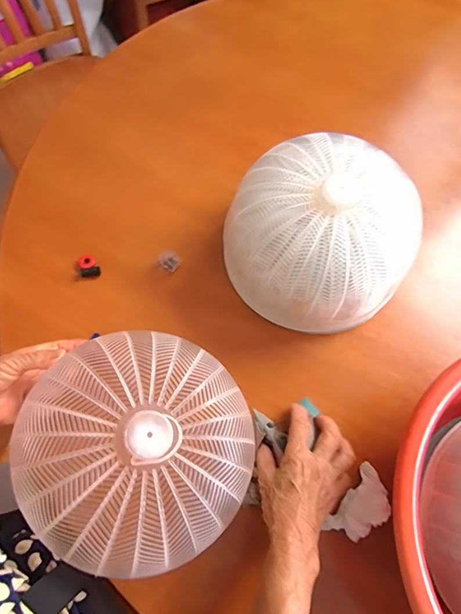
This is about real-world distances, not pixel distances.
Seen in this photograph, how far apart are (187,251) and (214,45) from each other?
45.1cm

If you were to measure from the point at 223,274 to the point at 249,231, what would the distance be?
110 mm

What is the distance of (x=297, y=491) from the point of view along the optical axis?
1.226 feet

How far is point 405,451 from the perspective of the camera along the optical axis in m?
0.381

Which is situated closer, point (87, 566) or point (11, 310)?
point (87, 566)

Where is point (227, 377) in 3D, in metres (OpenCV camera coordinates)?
(-0.003, 0.074, 0.414)

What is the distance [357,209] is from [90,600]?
1.526ft

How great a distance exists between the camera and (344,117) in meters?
0.713

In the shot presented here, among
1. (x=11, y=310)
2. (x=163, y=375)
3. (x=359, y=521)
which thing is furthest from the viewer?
(x=11, y=310)

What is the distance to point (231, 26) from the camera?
76.4cm

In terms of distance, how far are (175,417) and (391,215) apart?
331mm

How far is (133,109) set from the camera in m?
0.654

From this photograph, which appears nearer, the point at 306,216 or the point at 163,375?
the point at 163,375

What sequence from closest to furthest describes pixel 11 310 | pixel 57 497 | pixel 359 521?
pixel 57 497
pixel 359 521
pixel 11 310

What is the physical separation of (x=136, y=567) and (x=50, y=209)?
47.1 centimetres

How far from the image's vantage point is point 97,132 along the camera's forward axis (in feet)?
2.038

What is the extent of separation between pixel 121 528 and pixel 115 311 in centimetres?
29.4

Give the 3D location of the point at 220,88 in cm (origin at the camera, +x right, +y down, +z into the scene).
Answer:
(-1.7, -39.3, 71.4)

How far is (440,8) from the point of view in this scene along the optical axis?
2.675 feet

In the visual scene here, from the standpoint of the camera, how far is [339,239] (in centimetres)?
43.4

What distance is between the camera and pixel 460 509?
0.379 m

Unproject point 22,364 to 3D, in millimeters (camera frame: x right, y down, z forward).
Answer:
(-208, 57, 396)

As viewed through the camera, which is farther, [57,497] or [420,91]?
[420,91]
